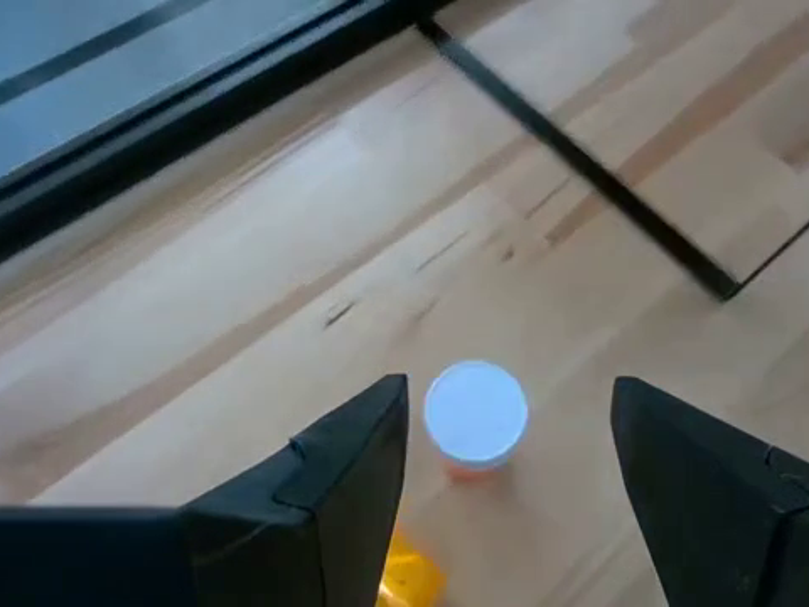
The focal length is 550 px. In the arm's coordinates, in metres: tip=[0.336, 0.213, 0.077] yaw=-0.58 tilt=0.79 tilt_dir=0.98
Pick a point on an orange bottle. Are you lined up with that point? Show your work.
Orange bottle: at (408, 572)
Going straight down, the gripper lands at: (507, 447)
Offset right in the picture ~ -0.030 m
Offset up in the picture ~ -0.031 m
Picture right, in the arm's axes = (cos(yaw), sin(yaw)) = (cos(-0.58), sin(-0.58)) = (0.836, -0.548)
Picture up, in the arm's axes = (-sin(yaw), cos(yaw)) = (0.548, 0.836)
Move = offset right * picture right + offset up * picture up = -0.030 * (0.836, -0.548) + (-0.031) * (0.548, 0.836) = (-0.042, -0.009) m
Target = tip + move = (0.336, 0.213) + (-0.042, -0.009) = (0.294, 0.204) m
Distance to move = sqrt((-0.042)**2 + (-0.009)**2) = 0.043 m
Lined up (within 0.02 m)? 0.043 >= 0.02, so no
